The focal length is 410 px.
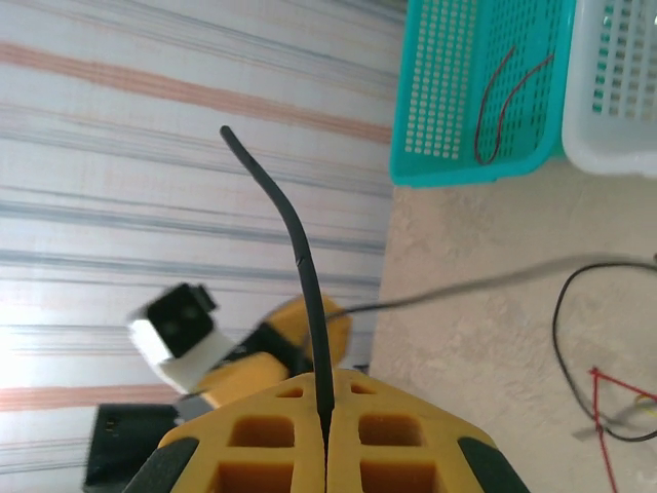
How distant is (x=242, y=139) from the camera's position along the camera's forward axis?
2.342 ft

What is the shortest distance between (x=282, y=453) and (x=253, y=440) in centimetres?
1.5

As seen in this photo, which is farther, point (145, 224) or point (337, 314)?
point (145, 224)

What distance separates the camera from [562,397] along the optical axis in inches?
15.82

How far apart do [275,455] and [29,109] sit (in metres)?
0.731

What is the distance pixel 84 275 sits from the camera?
0.650 metres

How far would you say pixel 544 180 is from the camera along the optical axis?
0.444 m

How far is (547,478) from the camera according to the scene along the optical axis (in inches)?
16.08

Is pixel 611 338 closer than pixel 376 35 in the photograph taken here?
Yes

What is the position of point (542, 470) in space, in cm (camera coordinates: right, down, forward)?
(22.4, 23.4, 41.4)

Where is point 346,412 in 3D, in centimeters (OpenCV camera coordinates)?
(0.4, 3.0, 7.2)

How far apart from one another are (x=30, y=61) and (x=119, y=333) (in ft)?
1.438

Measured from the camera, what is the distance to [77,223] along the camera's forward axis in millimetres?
638

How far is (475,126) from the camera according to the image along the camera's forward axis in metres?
0.549

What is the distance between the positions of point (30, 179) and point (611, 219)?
75.7 cm

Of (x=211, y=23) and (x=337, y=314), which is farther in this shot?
(x=211, y=23)

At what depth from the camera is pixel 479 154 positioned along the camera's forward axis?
1.768ft
